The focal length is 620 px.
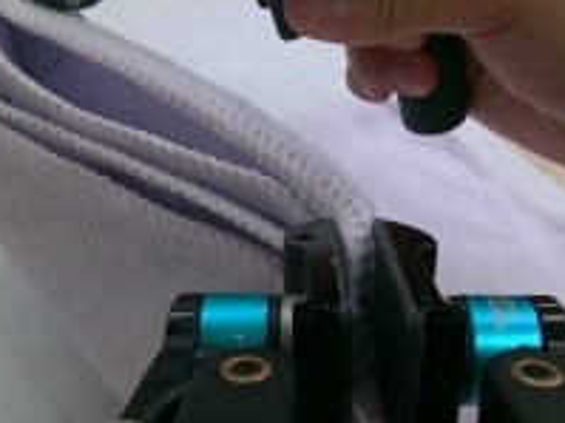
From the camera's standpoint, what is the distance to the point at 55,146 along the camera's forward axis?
113 millimetres

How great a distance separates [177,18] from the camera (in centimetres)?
42.3

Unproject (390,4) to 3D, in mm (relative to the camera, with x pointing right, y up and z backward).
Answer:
(26, 49, -148)

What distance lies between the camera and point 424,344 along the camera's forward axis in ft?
0.246

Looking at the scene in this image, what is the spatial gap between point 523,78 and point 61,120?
0.114 metres

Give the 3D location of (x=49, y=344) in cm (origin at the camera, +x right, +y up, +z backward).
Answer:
(-7.8, -4.5, -20.5)

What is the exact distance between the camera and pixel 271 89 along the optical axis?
0.393 m

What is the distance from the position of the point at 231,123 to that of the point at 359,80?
0.098 meters

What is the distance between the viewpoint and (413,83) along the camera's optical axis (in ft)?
0.628

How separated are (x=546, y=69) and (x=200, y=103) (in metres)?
0.092

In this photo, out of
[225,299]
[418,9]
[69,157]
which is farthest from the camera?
[418,9]

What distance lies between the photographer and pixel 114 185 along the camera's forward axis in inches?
4.41

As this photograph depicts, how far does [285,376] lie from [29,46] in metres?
0.092

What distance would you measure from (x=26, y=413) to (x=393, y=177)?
0.242 metres

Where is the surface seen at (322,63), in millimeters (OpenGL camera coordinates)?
(29, 106, -450)

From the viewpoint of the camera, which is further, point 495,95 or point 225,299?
point 495,95

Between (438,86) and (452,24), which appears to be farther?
(438,86)

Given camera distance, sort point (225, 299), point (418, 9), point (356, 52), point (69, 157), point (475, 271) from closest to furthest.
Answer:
point (225, 299) → point (69, 157) → point (418, 9) → point (356, 52) → point (475, 271)

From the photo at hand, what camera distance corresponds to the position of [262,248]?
0.346ft

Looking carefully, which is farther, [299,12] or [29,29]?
[299,12]

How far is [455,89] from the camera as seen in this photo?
19.7cm

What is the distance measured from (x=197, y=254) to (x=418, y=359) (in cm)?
5.4

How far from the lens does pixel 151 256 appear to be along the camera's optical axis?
12.6 centimetres
